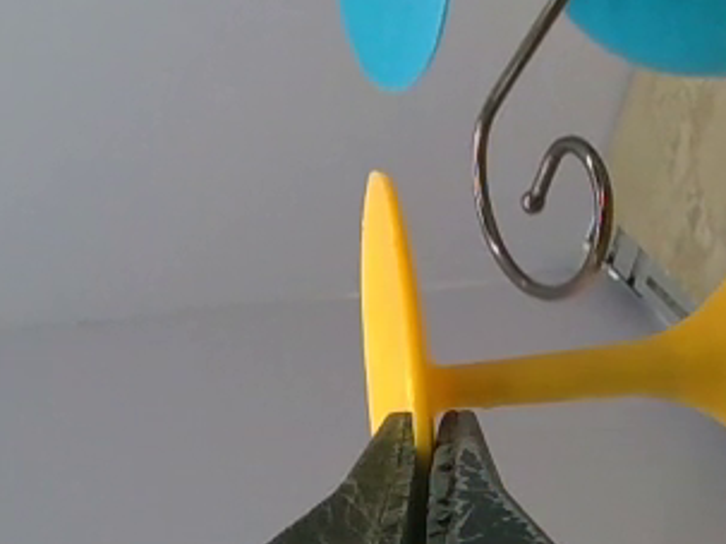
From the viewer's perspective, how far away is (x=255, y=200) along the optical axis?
2.064 feet

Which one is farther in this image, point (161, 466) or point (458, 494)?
point (161, 466)

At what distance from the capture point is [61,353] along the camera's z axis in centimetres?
60.9

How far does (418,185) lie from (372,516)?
22.81 inches

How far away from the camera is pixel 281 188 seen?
2.071 feet

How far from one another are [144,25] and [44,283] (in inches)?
6.94

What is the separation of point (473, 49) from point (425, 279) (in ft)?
0.618

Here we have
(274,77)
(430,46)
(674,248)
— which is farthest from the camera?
(674,248)

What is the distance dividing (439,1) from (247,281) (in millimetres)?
435

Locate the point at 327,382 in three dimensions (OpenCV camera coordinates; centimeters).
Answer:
(-2.2, 7.3, 62.5)

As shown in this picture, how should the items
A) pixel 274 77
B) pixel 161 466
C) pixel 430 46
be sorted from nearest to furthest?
pixel 430 46, pixel 161 466, pixel 274 77

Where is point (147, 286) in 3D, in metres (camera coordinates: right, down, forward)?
(-0.140, 0.010, 0.636)

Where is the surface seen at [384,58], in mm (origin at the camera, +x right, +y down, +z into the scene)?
(7, -63, 280)

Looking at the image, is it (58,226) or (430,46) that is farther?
(58,226)

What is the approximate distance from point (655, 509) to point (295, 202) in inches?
12.18

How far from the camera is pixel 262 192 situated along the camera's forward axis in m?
0.628

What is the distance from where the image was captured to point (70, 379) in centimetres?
59.0

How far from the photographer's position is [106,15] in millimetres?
528

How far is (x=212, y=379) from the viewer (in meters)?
0.611

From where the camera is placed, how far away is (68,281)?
2.009ft

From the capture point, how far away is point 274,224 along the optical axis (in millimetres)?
645

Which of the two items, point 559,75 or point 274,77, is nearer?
point 274,77

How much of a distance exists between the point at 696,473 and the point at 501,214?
0.807 ft
